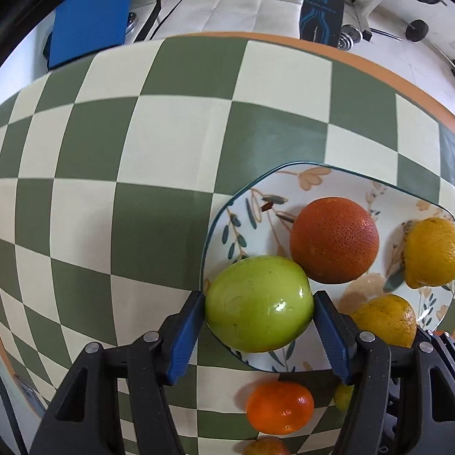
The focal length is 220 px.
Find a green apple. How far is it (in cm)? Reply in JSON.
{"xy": [258, 303], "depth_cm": 9.7}
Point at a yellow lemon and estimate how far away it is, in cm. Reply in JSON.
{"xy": [433, 251], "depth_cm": 12.5}
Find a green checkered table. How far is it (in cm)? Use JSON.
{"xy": [151, 175], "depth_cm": 14.2}
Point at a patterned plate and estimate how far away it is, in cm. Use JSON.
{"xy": [329, 186], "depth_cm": 14.0}
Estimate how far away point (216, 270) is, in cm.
13.4
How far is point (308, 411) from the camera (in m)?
0.14
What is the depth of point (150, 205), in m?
0.14
